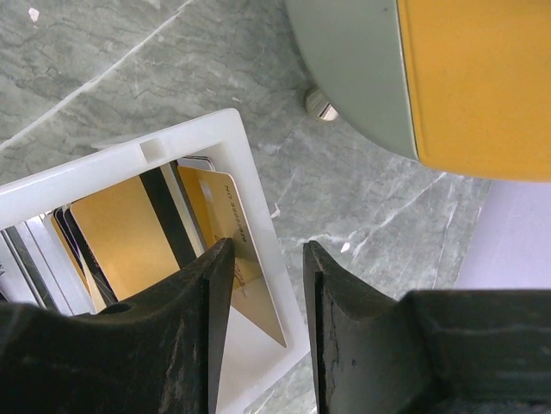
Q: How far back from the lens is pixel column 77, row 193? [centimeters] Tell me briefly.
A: About 10.1 cm.
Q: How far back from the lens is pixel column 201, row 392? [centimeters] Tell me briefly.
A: About 9.0 cm.
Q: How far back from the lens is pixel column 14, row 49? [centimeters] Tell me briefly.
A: About 14.7 cm.
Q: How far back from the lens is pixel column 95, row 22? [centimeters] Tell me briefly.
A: About 16.2 cm.
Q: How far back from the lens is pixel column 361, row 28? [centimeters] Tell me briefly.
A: About 16.1 cm.
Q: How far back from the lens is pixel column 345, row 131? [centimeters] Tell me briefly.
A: About 26.3 cm.
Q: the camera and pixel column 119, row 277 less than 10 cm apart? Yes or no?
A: no
